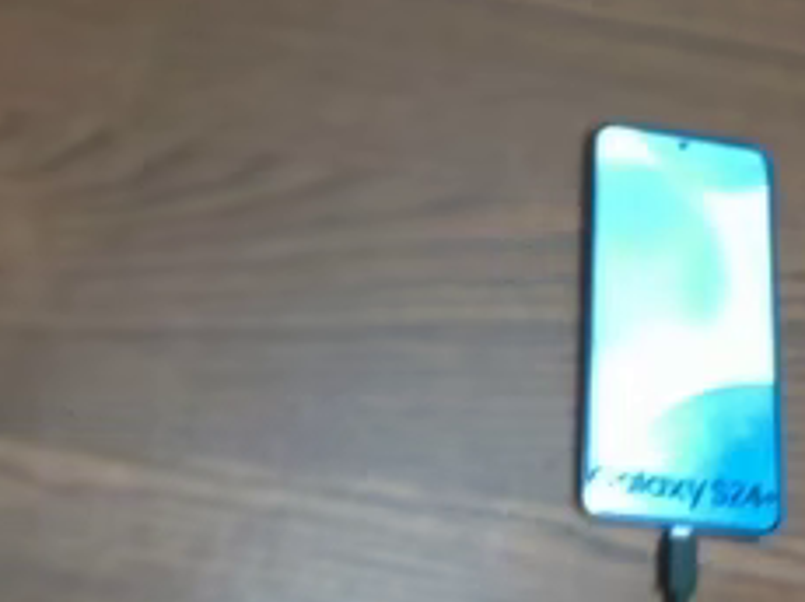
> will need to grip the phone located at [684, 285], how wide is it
~75 millimeters
